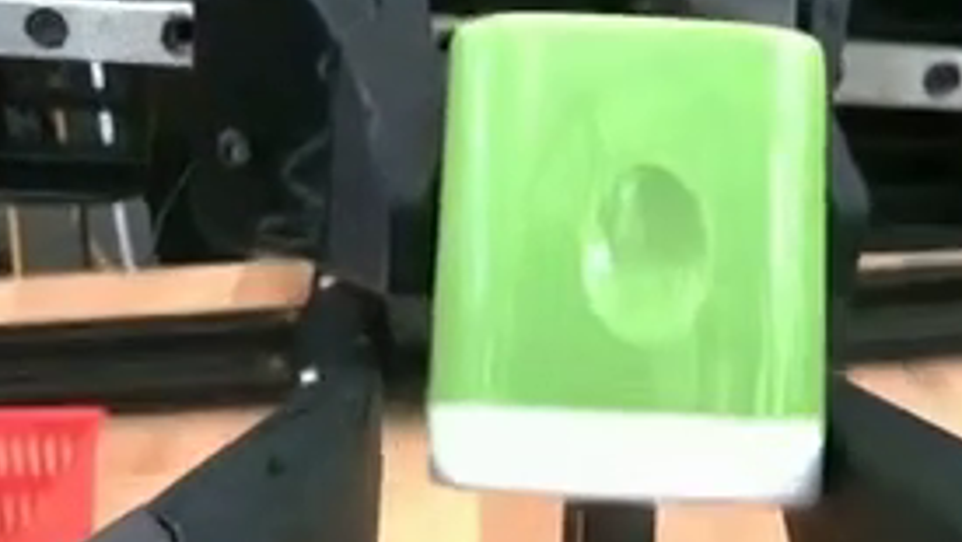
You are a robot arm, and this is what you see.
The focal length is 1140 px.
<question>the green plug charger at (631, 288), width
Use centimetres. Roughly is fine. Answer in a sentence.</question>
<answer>The green plug charger at (631, 288) is approximately 3 centimetres in width.</answer>
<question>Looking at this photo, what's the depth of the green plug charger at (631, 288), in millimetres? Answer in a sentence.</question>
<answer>In this image, the depth of the green plug charger at (631, 288) is roughly 98 millimetres.</answer>
